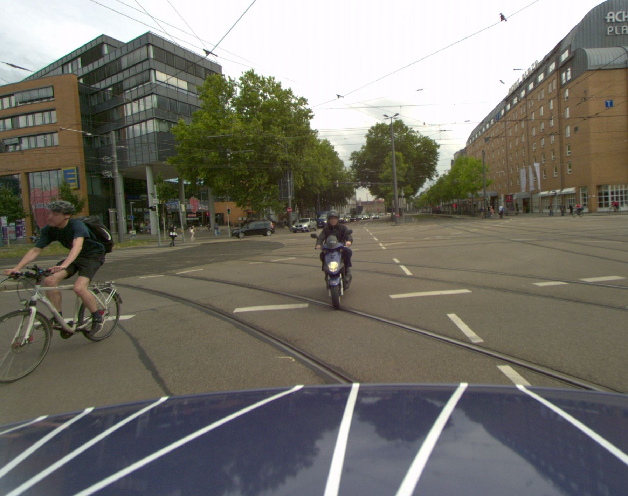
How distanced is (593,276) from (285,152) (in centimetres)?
3594

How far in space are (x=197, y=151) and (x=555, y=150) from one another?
53049mm

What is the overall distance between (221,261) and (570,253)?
44.9ft

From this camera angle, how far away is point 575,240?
1344 centimetres

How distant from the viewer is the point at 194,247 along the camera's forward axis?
79.2 feet

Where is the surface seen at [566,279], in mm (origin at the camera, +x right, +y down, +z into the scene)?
(5867, 749, 6757)

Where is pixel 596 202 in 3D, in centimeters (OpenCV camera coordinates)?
(3806, -593, 3792)

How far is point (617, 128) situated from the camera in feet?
120

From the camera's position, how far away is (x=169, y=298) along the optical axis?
8.18 meters

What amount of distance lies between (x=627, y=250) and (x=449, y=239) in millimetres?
8973

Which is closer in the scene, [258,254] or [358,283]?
[358,283]

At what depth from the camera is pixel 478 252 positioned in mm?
12285

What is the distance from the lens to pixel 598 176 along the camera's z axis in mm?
37551

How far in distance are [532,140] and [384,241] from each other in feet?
178

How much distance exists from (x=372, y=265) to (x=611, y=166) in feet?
156

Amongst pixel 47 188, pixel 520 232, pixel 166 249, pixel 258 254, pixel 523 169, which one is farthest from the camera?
pixel 523 169

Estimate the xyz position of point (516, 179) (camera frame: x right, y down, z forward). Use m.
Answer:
(43.75, -14.71, 62.81)

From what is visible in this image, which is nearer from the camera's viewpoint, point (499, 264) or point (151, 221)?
point (499, 264)

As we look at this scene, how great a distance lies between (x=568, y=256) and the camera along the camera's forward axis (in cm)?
973

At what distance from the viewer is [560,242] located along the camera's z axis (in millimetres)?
13020

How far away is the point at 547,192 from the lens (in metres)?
49.8

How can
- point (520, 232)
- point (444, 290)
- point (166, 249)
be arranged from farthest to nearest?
point (166, 249) > point (520, 232) > point (444, 290)

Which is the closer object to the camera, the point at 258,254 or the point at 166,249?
the point at 258,254
